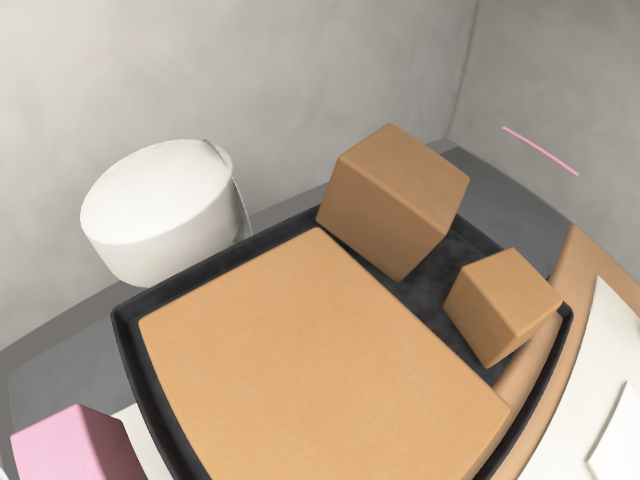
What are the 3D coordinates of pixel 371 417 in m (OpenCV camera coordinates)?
(0.052, 0.178, 0.239)

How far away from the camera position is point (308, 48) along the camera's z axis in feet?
3.999

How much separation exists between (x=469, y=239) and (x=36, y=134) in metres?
1.539

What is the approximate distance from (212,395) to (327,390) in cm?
12.0

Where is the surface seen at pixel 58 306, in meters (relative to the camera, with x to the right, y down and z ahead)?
(-1.494, 0.380, 1.075)

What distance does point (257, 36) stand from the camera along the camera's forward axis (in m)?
1.024

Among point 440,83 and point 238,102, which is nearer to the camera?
point 238,102

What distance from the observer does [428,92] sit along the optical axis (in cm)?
207.4

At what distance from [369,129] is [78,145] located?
1.806 metres

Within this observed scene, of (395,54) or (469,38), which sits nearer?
(395,54)

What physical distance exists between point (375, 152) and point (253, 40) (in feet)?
3.318

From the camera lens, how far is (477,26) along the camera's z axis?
178.6 centimetres

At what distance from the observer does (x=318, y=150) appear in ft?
5.726

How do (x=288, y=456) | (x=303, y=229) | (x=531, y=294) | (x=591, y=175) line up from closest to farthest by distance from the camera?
(x=288, y=456) → (x=531, y=294) → (x=303, y=229) → (x=591, y=175)

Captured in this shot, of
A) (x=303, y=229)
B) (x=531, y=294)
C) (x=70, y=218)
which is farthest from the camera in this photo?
(x=70, y=218)

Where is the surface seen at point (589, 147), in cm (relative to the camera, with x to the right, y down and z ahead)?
(228.6, -78.5, 149.8)

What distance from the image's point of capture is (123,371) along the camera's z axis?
97.2 cm

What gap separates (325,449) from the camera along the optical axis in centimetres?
21.6

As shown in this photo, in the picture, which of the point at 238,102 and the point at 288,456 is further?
the point at 238,102

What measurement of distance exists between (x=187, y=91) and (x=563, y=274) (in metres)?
1.506

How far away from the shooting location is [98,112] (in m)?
0.791

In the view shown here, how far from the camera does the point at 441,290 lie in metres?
0.540

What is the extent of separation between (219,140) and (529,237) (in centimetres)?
217.4
